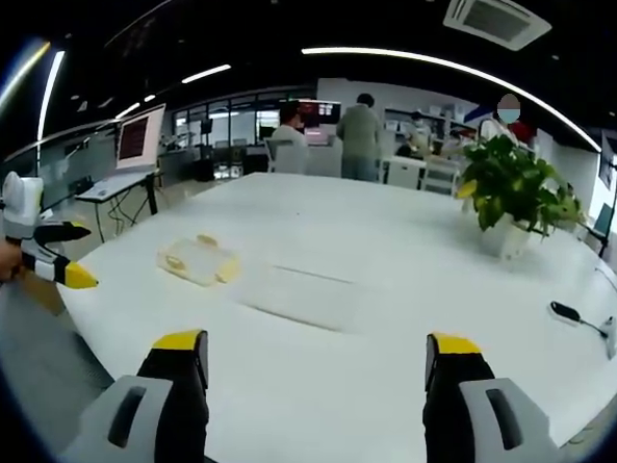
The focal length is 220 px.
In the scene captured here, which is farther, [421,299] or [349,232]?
[349,232]

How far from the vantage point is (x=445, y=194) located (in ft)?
8.62

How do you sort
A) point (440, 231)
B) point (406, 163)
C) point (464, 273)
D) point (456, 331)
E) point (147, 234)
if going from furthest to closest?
point (406, 163), point (440, 231), point (147, 234), point (464, 273), point (456, 331)

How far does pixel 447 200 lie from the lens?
0.94m

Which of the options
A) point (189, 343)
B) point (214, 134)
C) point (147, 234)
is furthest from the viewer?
point (214, 134)

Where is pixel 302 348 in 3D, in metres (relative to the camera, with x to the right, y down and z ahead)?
(-0.008, 0.143, 0.245)

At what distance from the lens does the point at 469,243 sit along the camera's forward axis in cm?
51.2

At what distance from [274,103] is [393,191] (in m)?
5.41

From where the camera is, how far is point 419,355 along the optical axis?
22.4cm

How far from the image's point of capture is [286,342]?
252mm

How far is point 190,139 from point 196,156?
0.66m

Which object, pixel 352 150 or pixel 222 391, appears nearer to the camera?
pixel 222 391

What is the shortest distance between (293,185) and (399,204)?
47.4cm

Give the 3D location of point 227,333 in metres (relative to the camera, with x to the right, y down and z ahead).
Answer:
(-0.109, 0.135, 0.257)

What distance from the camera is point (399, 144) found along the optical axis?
487.8cm

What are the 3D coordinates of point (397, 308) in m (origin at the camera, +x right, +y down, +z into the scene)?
(0.138, 0.119, 0.306)

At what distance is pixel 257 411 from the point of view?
16.3cm

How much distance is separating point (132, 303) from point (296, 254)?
337 mm

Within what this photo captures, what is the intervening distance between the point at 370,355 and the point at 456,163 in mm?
3176

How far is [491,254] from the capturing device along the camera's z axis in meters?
0.45

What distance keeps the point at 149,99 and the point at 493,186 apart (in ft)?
24.88

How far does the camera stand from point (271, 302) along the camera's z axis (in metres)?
0.32
